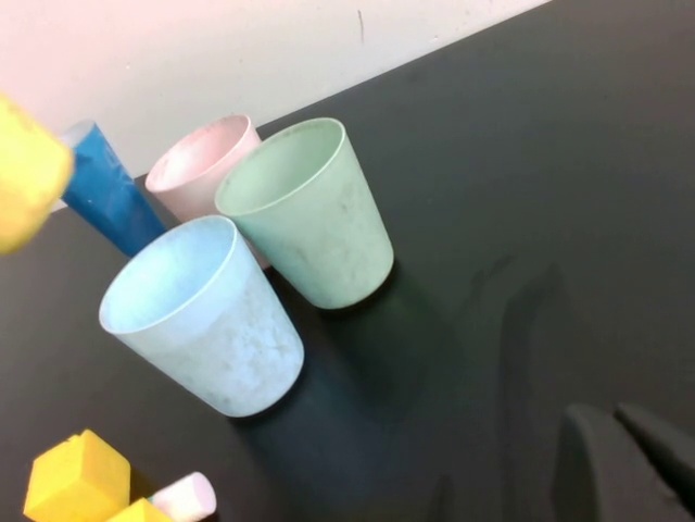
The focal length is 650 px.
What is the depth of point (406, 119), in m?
0.45
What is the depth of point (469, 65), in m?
0.46
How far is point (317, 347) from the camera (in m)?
0.33
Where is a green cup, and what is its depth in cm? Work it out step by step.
Location: (321, 249)
Opposite edges: (259, 145), (386, 275)
Size in the image = √((386 − 259)² + (275 − 145)²) = 182 px
Physical size ≈ 9.7 cm
Distance = focal length × physical size / size in the image = 650 × 9.7 / 182 = 34.6 cm
